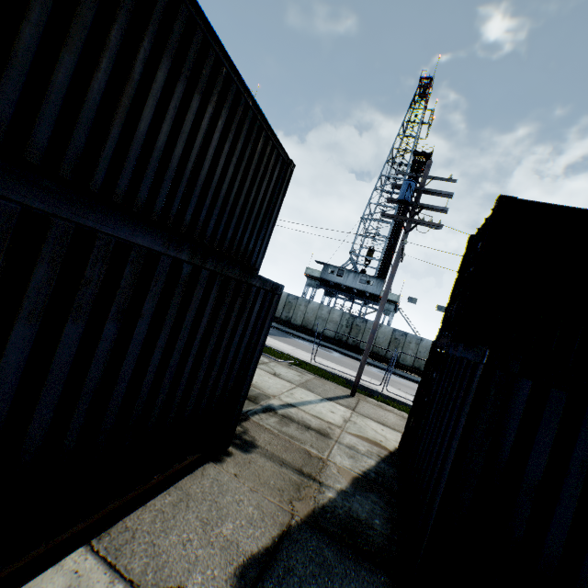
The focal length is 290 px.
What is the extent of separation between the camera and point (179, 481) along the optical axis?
13.0 ft

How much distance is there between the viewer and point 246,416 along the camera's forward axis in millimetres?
6625

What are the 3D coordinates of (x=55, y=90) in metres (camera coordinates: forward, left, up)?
(2.77, 2.24, 1.91)

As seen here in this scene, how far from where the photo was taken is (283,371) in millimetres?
11758

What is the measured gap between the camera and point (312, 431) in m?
7.04

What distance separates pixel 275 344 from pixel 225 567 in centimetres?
1432

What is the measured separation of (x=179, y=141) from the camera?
13.6 feet

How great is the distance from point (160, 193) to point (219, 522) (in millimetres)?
4310

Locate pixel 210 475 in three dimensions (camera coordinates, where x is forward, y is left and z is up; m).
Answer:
(4.30, 1.22, -2.66)

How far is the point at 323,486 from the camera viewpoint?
4.98 m

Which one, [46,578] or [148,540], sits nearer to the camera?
[46,578]

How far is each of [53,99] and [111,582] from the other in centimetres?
439

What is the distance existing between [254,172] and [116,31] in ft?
10.2

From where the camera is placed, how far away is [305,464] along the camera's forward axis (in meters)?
5.47

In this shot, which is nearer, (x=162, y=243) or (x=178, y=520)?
(x=162, y=243)

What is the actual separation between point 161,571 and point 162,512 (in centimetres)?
70

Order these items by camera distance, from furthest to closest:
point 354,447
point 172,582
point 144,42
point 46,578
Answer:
point 354,447 → point 144,42 → point 172,582 → point 46,578

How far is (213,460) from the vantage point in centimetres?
466

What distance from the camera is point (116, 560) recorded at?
272 centimetres

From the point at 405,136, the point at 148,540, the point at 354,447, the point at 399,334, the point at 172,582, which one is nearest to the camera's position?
the point at 172,582

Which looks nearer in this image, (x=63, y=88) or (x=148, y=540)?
(x=63, y=88)

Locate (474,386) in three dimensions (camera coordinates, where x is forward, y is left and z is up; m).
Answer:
(3.14, -1.93, -0.99)

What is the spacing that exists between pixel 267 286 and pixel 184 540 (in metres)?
3.28
